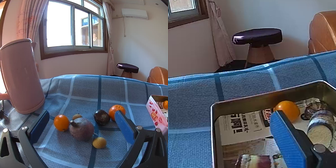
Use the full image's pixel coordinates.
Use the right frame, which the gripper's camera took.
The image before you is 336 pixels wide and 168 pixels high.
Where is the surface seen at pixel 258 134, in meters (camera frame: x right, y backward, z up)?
(0.012, -0.256, -0.076)

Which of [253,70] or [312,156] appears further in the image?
[253,70]

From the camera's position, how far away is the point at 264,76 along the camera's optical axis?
1.089 ft

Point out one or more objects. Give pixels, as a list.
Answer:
- small orange fruit (288,109)

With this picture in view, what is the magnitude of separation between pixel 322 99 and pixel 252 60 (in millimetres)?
1793

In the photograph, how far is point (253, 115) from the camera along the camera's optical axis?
0.287 m

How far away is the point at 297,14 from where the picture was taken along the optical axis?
219.7 cm

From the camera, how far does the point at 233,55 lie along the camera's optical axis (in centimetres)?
251.1

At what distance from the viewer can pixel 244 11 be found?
7.662ft

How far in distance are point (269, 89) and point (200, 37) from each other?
1911 mm

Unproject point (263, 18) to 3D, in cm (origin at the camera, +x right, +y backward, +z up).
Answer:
(19.1, -232.5, 90.9)

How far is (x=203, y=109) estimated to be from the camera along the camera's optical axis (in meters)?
0.294

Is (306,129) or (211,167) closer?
(211,167)

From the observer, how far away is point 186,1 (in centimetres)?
186.4

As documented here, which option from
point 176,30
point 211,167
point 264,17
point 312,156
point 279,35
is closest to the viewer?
point 312,156

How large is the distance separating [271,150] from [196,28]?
1.994 m

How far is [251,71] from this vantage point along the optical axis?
34.2 cm

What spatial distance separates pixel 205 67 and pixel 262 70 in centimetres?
192.7
